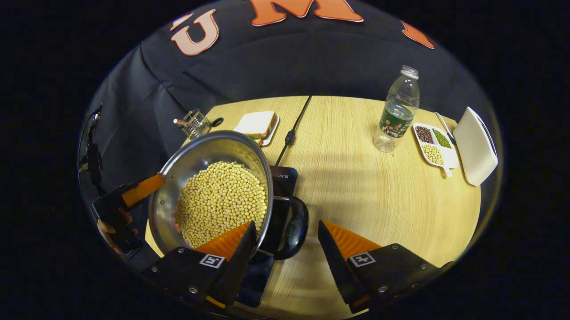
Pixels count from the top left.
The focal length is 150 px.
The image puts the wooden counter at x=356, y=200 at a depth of 0.217 meters.
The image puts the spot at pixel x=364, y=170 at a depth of 0.244 meters.
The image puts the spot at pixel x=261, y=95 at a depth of 0.554 meters.
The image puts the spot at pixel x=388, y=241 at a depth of 0.157 meters.
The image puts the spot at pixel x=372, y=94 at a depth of 0.408 meters.
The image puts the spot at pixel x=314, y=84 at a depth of 0.450 meters.
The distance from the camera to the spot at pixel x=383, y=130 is 0.222 meters.
